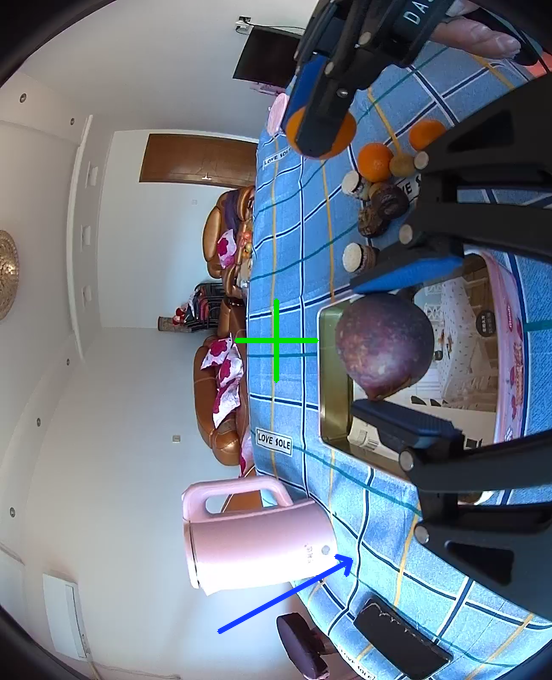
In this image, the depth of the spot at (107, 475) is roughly 1.87 metres.
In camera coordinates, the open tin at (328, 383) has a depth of 0.29 metres.
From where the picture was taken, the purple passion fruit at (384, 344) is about 0.10 metres away.
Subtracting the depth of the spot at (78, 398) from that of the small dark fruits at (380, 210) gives -2.29 metres.
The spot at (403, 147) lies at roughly 0.20 metres from the camera.
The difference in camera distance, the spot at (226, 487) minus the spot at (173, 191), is -3.00 metres.
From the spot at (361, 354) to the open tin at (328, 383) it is 0.19 metres.
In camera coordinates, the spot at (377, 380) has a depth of 0.10 metres.
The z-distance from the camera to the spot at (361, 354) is 0.10 metres.
